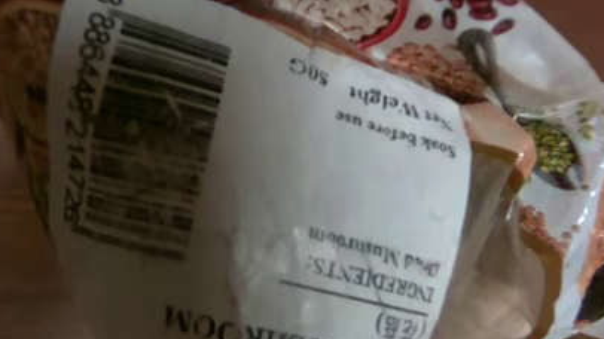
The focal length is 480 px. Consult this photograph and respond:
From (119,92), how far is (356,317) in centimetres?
4.4

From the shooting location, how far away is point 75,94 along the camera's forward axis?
63 mm

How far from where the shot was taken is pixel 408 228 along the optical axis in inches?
2.75

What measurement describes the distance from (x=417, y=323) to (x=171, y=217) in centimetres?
3.9

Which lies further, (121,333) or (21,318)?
(21,318)

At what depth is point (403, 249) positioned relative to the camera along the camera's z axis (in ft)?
0.23

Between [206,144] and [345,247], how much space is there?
23 millimetres

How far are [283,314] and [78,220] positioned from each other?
0.03 meters

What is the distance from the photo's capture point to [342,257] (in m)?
0.07

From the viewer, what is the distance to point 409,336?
2.77 inches

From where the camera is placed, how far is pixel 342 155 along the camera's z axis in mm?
67

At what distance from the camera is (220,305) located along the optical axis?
62 mm

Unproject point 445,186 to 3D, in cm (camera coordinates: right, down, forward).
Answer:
(2.1, 0.3, 7.3)

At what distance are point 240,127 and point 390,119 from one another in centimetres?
2.2

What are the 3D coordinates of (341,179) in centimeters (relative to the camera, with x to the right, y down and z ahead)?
(0.5, 0.1, 6.6)

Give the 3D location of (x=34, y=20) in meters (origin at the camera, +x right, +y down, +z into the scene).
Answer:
(-0.036, -0.020, 0.064)

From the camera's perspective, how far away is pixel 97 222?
0.208ft

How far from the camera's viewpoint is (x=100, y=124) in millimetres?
63

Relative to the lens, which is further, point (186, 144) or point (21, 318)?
point (21, 318)

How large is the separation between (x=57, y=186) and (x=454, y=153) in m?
0.06
